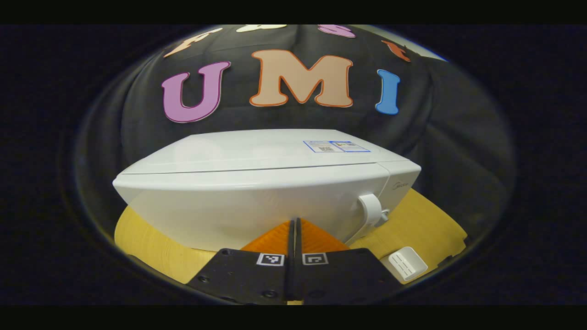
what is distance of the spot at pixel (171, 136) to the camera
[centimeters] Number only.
41.4
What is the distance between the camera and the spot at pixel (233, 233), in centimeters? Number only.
14.2
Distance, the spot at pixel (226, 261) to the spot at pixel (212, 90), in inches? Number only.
20.0
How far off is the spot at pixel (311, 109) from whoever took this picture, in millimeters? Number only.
458
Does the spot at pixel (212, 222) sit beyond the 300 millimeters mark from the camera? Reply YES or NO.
NO
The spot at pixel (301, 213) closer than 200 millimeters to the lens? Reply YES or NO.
YES
